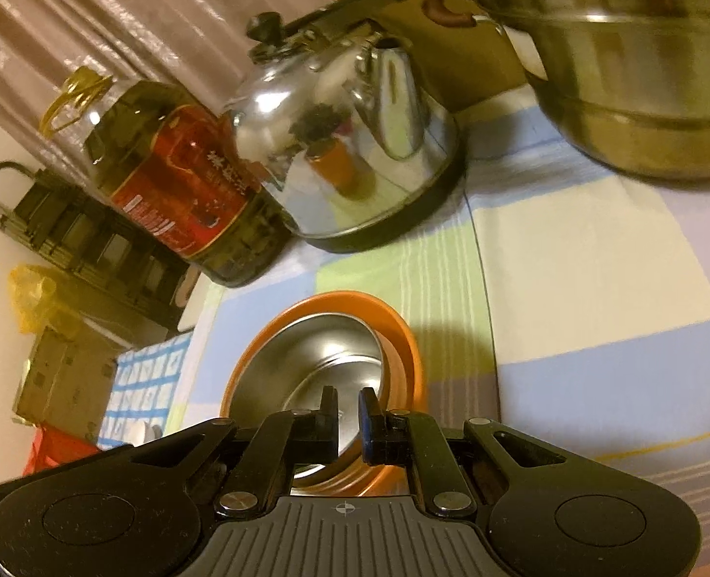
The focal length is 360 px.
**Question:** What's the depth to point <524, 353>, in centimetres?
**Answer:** ~21.8 cm

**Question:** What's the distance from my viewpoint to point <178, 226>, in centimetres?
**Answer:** ~37.6 cm

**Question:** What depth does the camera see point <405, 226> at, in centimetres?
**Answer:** ~34.2 cm

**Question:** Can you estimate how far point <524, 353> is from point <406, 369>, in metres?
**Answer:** ~0.089 m

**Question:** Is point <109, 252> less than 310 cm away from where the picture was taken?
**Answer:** Yes

